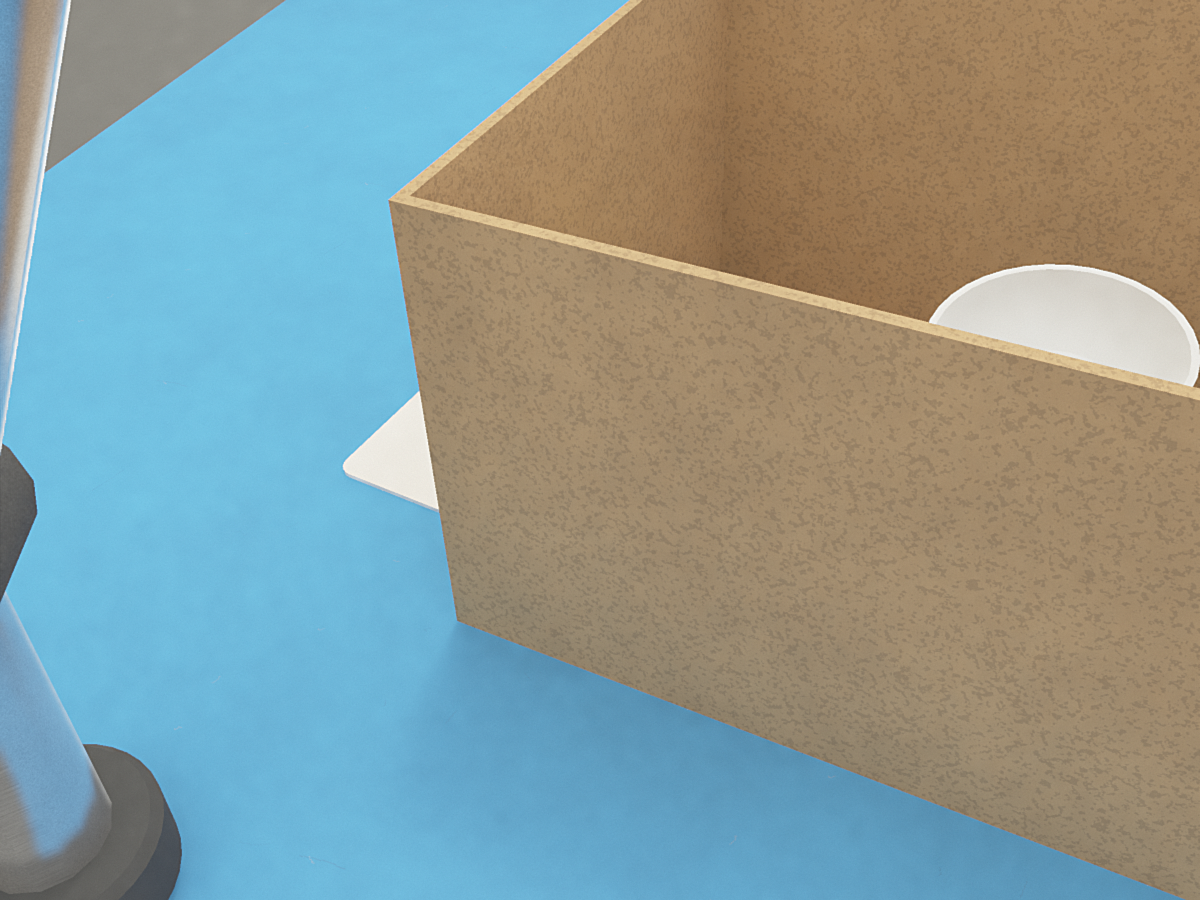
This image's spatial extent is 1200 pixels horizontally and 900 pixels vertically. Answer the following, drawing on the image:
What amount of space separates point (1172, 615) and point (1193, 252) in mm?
299

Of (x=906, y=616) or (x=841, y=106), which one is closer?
(x=906, y=616)

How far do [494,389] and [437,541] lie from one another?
0.17 metres

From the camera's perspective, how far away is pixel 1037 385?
368 mm

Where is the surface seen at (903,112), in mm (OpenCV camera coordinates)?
(155, -173, 655)

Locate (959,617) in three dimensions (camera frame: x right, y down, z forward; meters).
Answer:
(0.123, 0.058, 0.439)

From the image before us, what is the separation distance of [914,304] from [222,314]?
0.41 m

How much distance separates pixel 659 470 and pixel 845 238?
0.30 meters

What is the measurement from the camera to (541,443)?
48.5 centimetres

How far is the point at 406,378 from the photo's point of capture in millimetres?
728

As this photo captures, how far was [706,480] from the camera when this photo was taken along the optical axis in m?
0.46

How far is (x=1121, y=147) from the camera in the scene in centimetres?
61.4

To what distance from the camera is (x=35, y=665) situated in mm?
419

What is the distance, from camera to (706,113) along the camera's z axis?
2.224ft

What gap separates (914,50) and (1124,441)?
12.99 inches

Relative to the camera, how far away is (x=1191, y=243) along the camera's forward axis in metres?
0.63

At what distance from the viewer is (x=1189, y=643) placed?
0.40m

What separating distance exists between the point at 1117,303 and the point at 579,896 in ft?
1.04

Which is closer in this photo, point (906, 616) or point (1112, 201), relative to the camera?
point (906, 616)

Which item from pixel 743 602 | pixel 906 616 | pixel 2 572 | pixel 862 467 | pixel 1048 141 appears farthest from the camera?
pixel 1048 141

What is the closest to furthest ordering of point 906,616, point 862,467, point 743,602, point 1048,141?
point 862,467 < point 906,616 < point 743,602 < point 1048,141

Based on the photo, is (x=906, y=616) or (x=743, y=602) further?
(x=743, y=602)

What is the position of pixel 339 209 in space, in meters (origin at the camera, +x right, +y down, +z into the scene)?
(-0.178, -0.164, 0.874)
